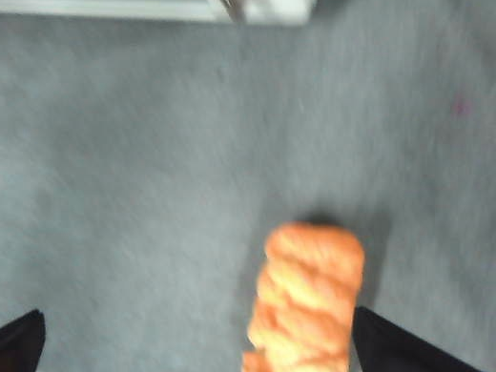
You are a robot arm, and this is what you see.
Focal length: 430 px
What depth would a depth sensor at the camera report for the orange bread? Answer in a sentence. The photo places the orange bread at a depth of 23.2 cm.
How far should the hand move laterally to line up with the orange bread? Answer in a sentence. With respect to the gripper tips, the lateral displacement of the orange bread is 5.6 cm to the right.
